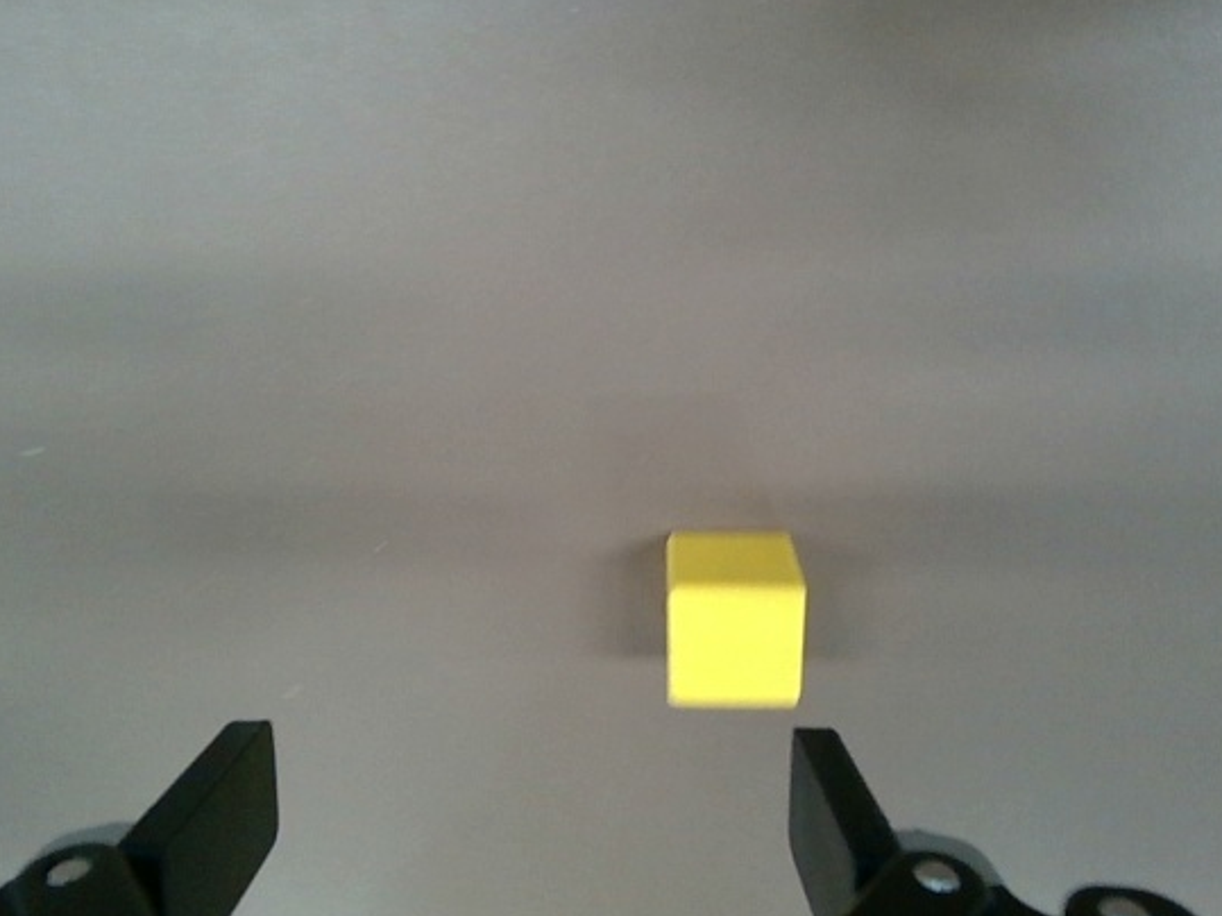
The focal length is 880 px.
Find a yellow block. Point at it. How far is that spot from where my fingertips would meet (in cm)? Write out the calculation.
Where the fingertips would meet: at (541, 749), depth: about 16.4 cm
Yellow block: at (733, 583), depth: about 32.1 cm
Forward = object depth - fingertip depth = 32.1 - 16.4 = 15.7 cm
Right of the fingertips: about 6.0 cm
Down from the fingertips: about -0.3 cm
Total distance = sqrt(forward^2 + right^2 + down^2) = sqrt(15.7^2 + 6.0^2 + (-0.3)^2) = 16.8 cm
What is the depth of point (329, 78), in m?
0.32
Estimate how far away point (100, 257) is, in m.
0.34
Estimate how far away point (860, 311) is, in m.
0.33
